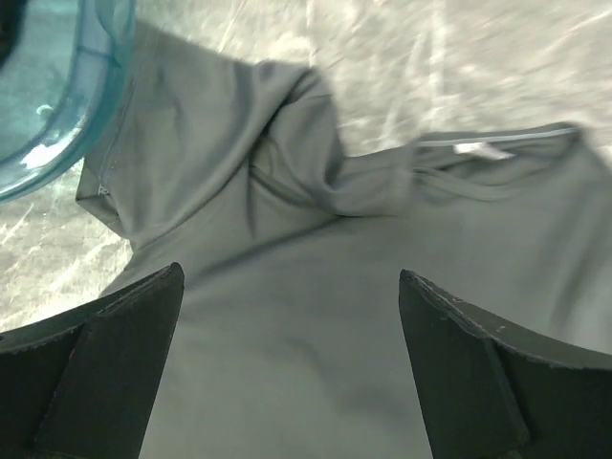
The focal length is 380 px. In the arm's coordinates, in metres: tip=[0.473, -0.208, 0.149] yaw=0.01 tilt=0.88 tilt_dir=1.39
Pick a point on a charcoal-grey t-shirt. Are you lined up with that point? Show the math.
Charcoal-grey t-shirt: at (222, 171)
Spot straight below the gripper: (259, 252)
Gap right in the image ≈ -0.027 m
Gap up in the image ≈ 0.057 m
Image right, in the arm's axes = (cos(yaw), sin(yaw)) = (cos(0.01), sin(0.01)) = (1.000, 0.010)
Image up, in the arm's axes = (-sin(yaw), cos(yaw)) = (-0.010, 1.000)
Move = gap right × image right + gap up × image up = -0.027 × (1.000, 0.010) + 0.057 × (-0.010, 1.000) = (-0.028, 0.057) m
New position = tip + move = (0.473, -0.208) + (-0.028, 0.057) = (0.445, -0.151) m
Length of the move = √((-0.028)² + 0.057²) = 0.064 m
Lined up (within 0.02 m)? 0.064 ≥ 0.02, so no
